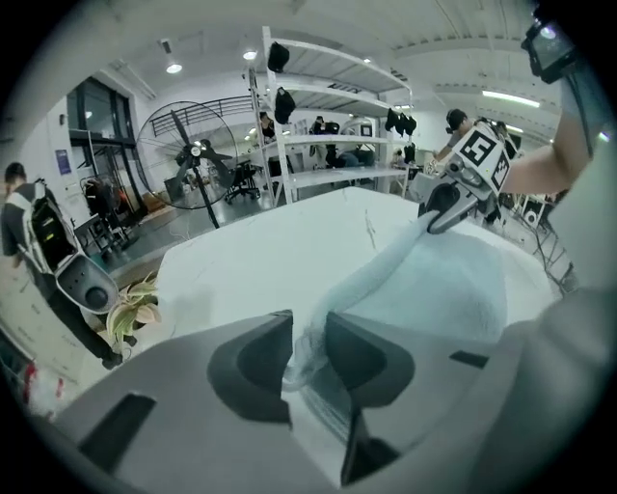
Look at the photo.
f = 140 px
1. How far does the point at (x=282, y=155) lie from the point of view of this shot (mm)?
1008
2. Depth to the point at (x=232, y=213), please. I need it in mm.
1887
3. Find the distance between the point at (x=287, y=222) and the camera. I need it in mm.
359
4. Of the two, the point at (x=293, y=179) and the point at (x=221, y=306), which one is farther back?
point at (x=293, y=179)
